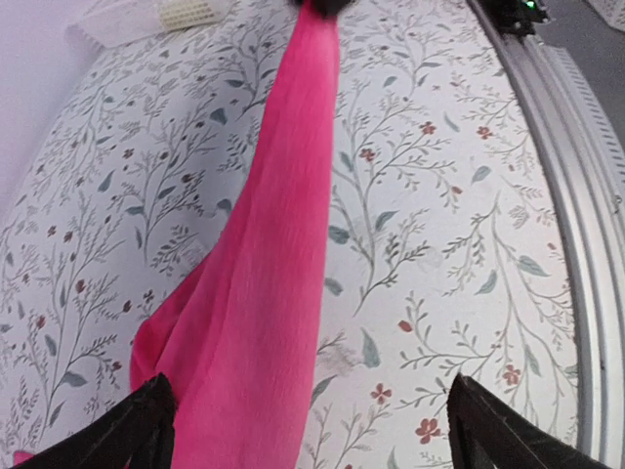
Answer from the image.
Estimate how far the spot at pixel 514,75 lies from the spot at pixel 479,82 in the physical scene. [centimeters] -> 6.1 cm.
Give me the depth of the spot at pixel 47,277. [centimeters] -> 30.5 cm.
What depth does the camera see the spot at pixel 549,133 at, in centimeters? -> 29.6 cm.
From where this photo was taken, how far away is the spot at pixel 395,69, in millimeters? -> 364 mm.
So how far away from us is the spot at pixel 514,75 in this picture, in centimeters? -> 34.1 cm.
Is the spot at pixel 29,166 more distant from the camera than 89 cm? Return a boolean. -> False
